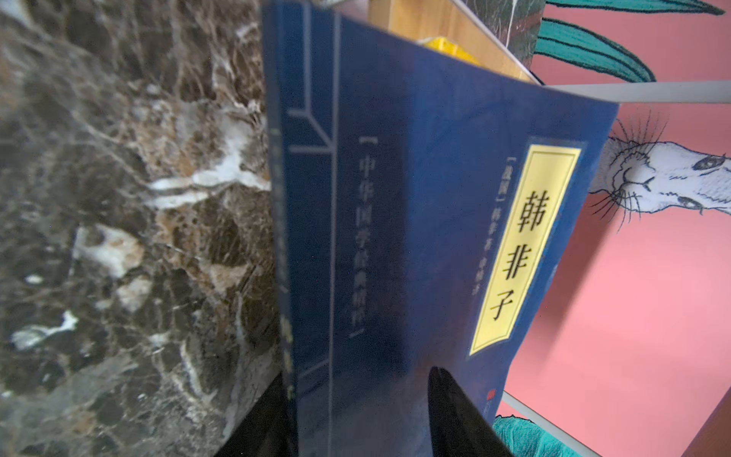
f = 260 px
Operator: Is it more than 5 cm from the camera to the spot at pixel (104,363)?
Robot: Yes
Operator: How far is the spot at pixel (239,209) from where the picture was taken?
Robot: 10.3 cm
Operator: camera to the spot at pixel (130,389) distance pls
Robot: 9.3 cm
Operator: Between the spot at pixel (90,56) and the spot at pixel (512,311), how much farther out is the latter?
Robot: 7.0 cm
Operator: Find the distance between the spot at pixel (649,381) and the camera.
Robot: 29.8 cm
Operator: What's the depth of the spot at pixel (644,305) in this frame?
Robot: 28.5 cm
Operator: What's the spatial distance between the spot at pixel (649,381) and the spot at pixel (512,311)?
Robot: 32.6 cm
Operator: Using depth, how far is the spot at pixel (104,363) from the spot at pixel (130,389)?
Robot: 1.5 cm
